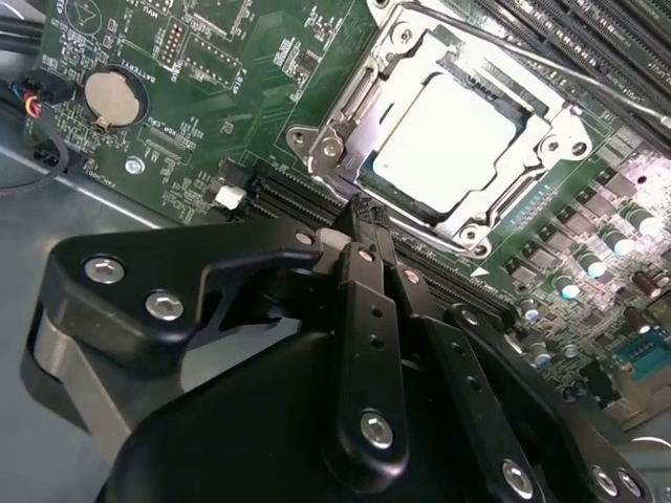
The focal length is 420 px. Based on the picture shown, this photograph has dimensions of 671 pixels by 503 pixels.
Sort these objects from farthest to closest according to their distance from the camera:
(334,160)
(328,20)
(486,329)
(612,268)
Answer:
1. (612,268)
2. (334,160)
3. (328,20)
4. (486,329)

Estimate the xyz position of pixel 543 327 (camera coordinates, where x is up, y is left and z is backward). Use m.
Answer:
(-0.040, -0.107, -0.210)

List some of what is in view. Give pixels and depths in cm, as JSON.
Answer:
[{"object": "cpu cover", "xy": [346, 115], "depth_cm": 15.2}]

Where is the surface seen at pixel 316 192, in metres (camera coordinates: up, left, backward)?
(0.024, 0.007, -0.174)

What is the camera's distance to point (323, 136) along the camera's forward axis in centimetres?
15.8

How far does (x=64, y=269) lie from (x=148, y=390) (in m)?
0.024

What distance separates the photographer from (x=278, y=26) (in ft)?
0.467

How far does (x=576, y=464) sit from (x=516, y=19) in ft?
0.434

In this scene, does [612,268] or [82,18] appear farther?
[612,268]

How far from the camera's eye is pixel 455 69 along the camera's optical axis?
0.143 metres

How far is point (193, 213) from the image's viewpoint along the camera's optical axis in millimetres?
183

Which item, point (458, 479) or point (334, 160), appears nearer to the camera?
point (458, 479)

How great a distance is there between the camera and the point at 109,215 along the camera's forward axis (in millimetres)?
171

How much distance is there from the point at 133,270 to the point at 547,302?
19.0 cm

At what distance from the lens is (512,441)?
0.237 ft

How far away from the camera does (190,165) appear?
0.171 metres

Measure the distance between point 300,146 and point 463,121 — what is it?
6.2cm

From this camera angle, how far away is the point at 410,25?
0.135 m
